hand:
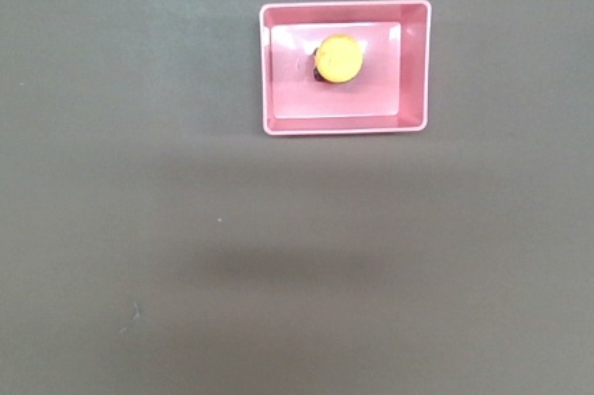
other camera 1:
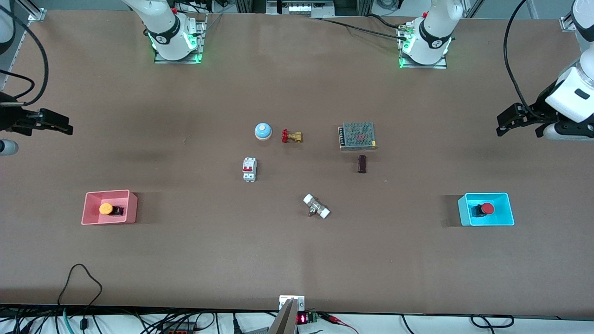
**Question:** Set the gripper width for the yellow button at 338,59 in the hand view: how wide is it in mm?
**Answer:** roughly 40 mm

